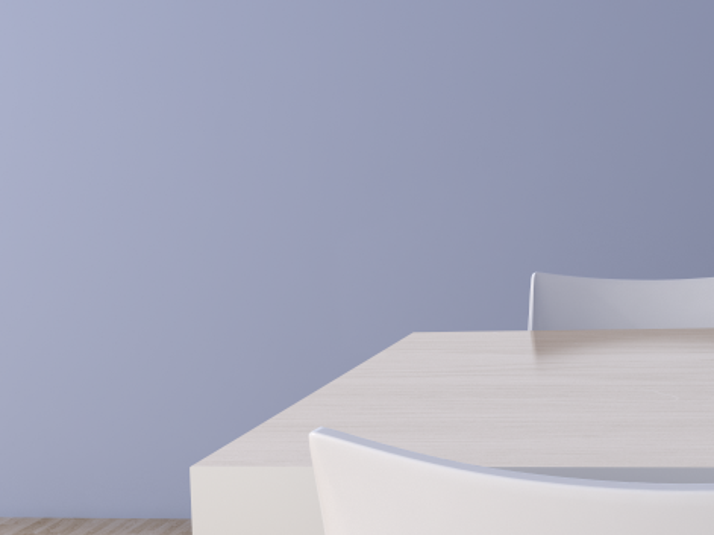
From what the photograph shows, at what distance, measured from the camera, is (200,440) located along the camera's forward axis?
3962 millimetres

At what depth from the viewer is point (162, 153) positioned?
12.9 feet

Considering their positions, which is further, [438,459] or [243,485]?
[243,485]

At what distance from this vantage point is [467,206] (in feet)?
12.3

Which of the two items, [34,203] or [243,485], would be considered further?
[34,203]

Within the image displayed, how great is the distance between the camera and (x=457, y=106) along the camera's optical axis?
3.74 meters

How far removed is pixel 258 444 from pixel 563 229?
2.62 metres

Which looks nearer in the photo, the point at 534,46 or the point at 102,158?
the point at 534,46

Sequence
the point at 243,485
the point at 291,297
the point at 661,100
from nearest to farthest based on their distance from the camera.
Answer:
the point at 243,485, the point at 661,100, the point at 291,297

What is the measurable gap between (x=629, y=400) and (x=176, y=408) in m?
2.78

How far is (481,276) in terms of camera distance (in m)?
3.75

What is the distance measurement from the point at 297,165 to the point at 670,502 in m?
3.19

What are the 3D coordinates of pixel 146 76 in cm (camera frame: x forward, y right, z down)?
(393, -61, -55)

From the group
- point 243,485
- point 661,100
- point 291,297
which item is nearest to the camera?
point 243,485

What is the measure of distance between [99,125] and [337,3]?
0.79m

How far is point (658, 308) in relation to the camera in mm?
2254

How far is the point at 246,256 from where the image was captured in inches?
153

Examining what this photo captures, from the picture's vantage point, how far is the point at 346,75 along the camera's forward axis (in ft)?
12.5

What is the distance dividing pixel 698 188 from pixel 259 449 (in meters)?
2.68

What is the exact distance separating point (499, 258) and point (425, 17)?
704 millimetres

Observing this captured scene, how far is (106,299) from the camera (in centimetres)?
400

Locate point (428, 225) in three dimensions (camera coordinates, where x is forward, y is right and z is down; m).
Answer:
(3.78, 0.20, -0.12)

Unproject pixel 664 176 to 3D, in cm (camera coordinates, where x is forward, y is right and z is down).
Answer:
(362, 84, -25)
